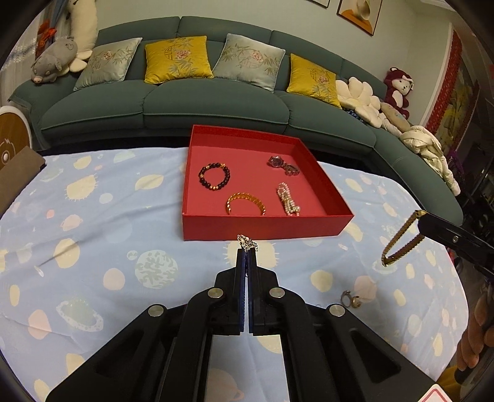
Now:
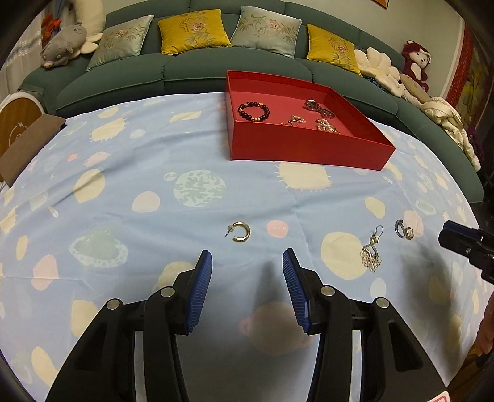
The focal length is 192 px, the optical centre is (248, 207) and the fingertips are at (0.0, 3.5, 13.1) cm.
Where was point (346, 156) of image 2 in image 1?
[298, 230]
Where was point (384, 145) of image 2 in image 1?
[339, 216]
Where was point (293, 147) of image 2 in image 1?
[240, 231]
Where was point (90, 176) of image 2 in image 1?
[66, 245]
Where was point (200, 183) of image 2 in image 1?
[157, 265]
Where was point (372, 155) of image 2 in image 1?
[327, 225]
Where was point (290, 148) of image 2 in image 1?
[238, 231]
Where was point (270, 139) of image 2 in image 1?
[216, 227]
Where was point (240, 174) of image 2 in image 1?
[191, 256]
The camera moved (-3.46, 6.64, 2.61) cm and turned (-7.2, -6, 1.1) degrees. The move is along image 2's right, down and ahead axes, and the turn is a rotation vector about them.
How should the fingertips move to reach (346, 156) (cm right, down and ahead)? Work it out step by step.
Match in image 1: (298, 230)
Lens distortion: too large to triangulate
Estimated depth ≈ 22.1 cm
Right of the camera ≈ 12.8 cm
Down from the camera ≈ -6.8 cm
From the fingertips = (right, down, depth) - fingertips = (12.8, -6.8, 22.1) - (0.0, 3.5, 13.1) = (12.8, -10.3, 9.0) cm
Between the fingers? no
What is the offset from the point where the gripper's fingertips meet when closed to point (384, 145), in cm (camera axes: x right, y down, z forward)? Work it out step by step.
Match in image 1: (339, 216)
Lens distortion: too large to triangulate
Estimated depth ≈ 20.7 cm
Right of the camera ≈ 18.9 cm
Down from the camera ≈ -8.6 cm
From the fingertips = (right, down, depth) - fingertips = (18.9, -8.6, 20.7) - (0.0, 3.5, 13.1) = (18.9, -12.1, 7.6) cm
Between the fingers? no
